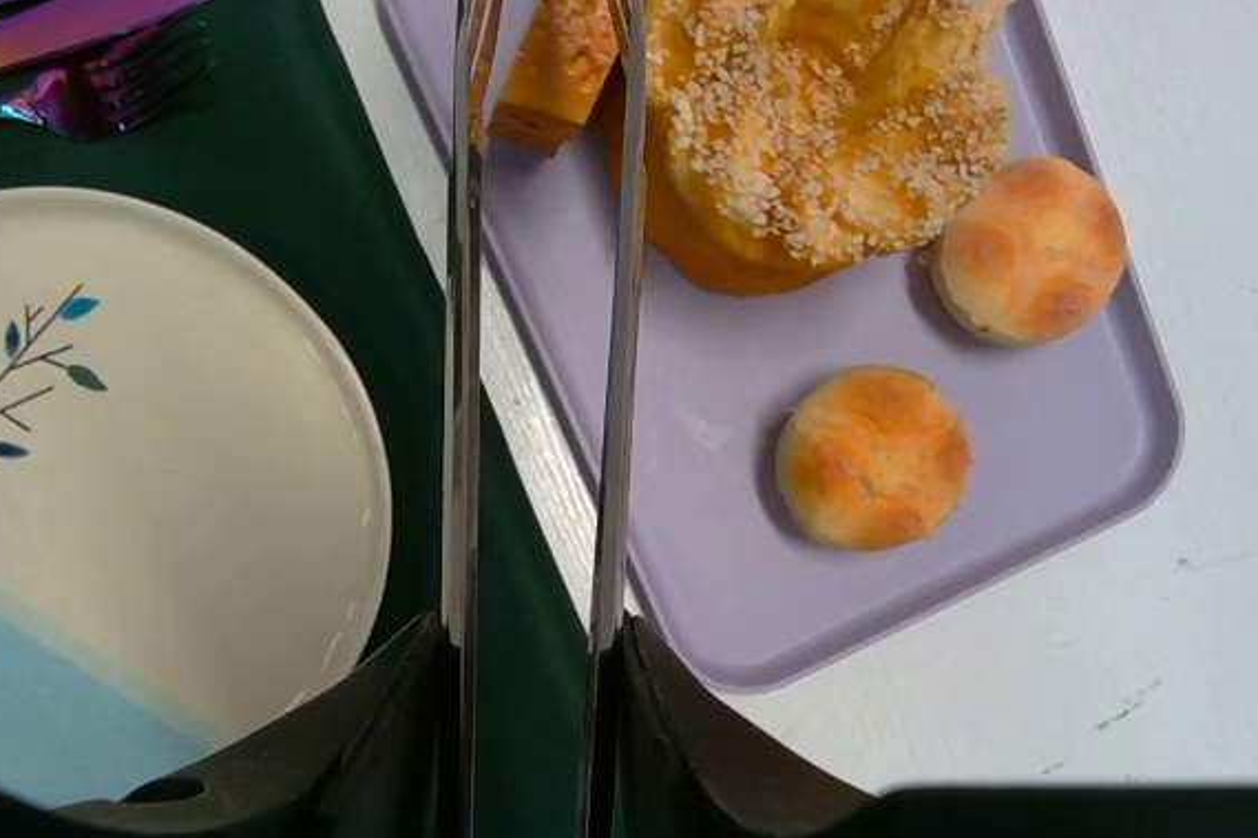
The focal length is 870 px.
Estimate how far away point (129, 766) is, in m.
0.30
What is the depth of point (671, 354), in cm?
31.8
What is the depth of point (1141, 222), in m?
0.34
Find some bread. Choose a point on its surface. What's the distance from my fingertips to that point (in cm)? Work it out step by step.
Where the fingertips would meet: at (532, 636), depth ≈ 14.9 cm
Bread: at (553, 63), depth ≈ 23.3 cm
Forward = object depth - fingertip depth = 23.3 - 14.9 = 8.4 cm
Right of the fingertips ≈ 0.2 cm
Down from the fingertips ≈ -14.6 cm
Distance = sqrt(forward^2 + right^2 + down^2) = sqrt(8.4^2 + 0.2^2 + (-14.6)^2) = 16.8 cm
